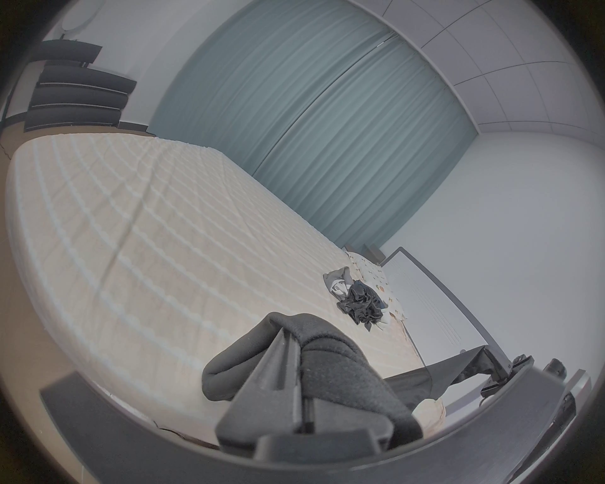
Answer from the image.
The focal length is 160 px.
Is the spot at x=334, y=230 less than 11 ft out from the lens?
=> yes
which one closer to camera, the spot at x=341, y=215 or the spot at x=191, y=289?
=> the spot at x=191, y=289
I want to know how far the spot at x=239, y=121 is from the camera.
=> 4.6 ft
Work out how far the spot at x=222, y=232 is from the camera's viewpoint.
=> 1.6 ft
